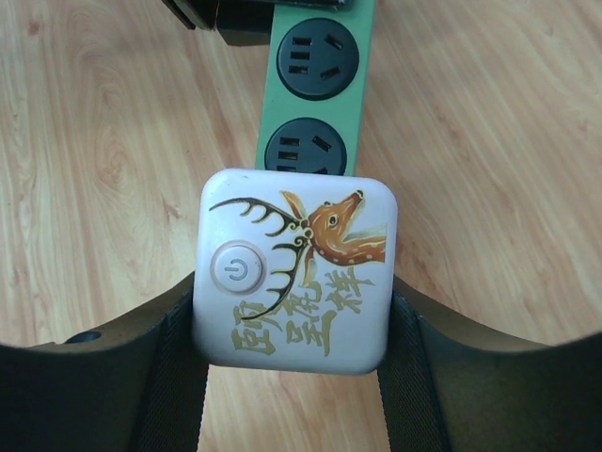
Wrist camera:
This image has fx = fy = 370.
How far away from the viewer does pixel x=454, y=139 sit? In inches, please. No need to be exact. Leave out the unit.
11
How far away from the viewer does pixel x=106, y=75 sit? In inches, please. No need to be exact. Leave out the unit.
14
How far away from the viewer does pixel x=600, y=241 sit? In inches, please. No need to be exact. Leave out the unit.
10
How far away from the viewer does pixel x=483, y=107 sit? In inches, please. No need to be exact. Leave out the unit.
12
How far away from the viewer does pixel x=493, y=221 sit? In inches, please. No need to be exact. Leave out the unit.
11
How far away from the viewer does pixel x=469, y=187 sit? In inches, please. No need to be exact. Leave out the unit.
11
